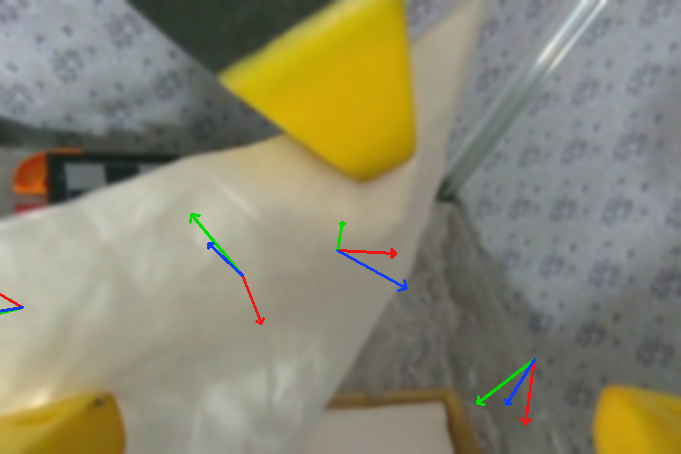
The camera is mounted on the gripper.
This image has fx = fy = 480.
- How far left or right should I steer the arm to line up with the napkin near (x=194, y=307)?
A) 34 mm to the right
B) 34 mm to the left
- B
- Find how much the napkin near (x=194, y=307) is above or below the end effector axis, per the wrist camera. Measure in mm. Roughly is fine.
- 17 mm up.
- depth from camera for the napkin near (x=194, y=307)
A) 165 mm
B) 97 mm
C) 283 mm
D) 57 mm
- B
